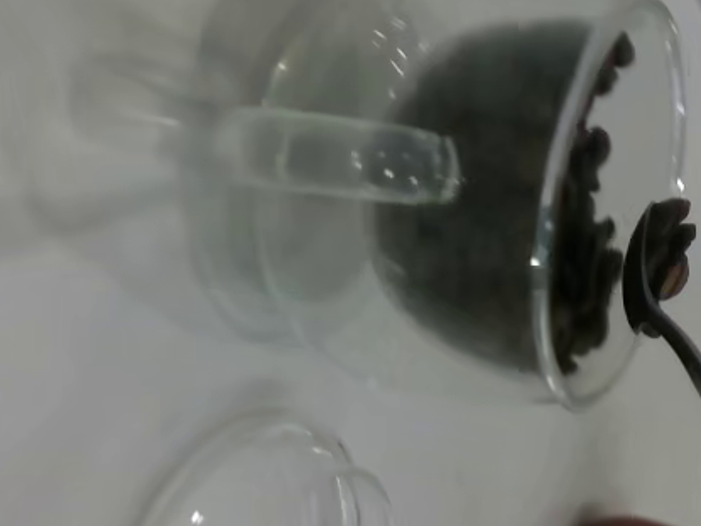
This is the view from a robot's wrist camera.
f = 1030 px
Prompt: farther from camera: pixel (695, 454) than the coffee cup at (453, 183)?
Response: yep

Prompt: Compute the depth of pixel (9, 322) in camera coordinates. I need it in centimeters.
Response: 19.0 centimeters

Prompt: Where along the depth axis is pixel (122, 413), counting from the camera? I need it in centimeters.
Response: 21.7 centimeters

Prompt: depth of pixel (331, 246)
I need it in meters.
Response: 0.262 meters

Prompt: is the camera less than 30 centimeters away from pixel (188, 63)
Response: yep

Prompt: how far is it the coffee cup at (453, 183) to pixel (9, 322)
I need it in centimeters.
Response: 8.4 centimeters

